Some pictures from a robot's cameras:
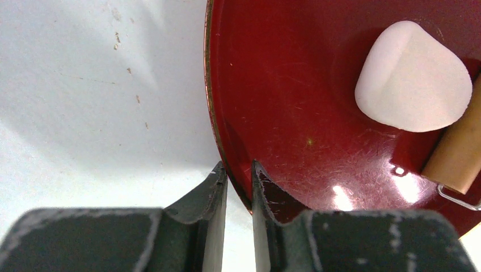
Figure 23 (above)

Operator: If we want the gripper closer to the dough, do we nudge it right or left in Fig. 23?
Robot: Right
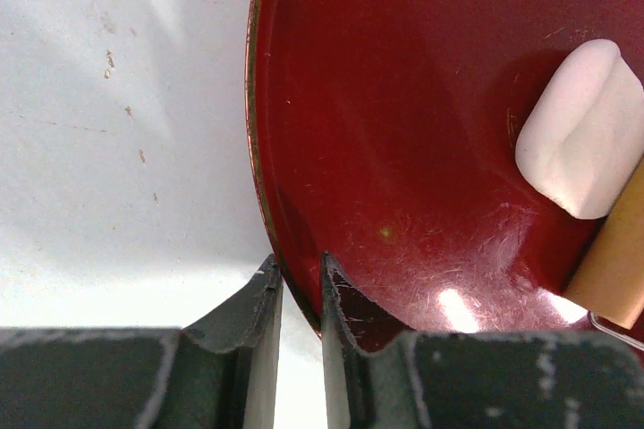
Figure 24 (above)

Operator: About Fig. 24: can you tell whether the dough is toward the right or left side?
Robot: Right
